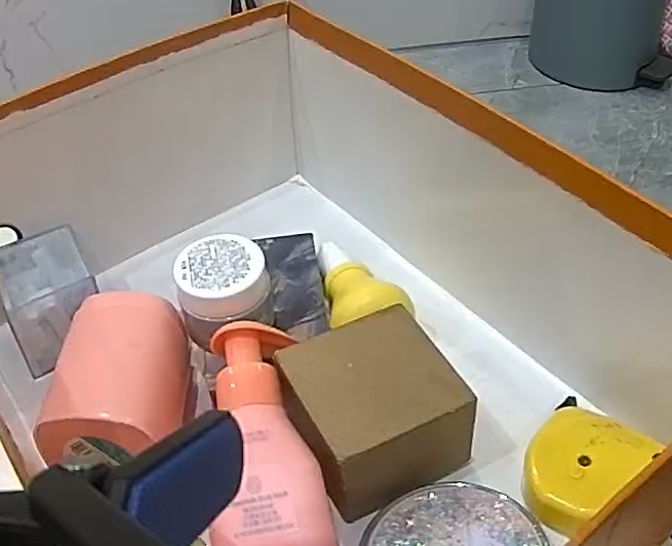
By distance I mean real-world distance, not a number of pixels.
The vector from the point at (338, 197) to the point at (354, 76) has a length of 8.6 centimeters.
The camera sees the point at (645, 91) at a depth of 130.1 centimeters.
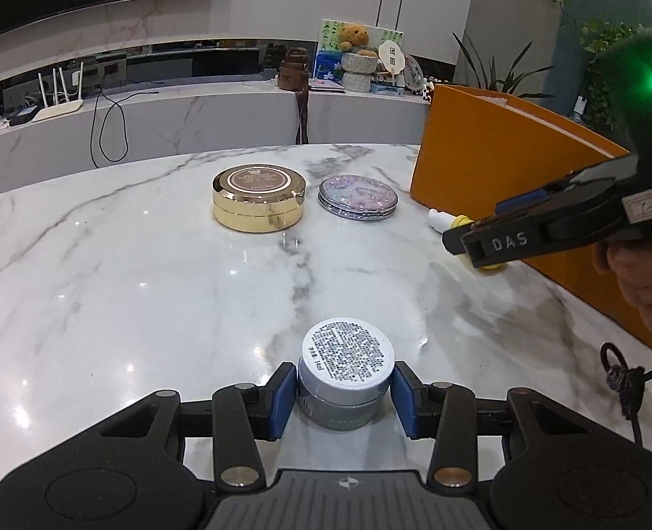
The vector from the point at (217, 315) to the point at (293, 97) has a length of 118.2 centimeters.
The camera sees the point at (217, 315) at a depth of 19.6 centimeters.
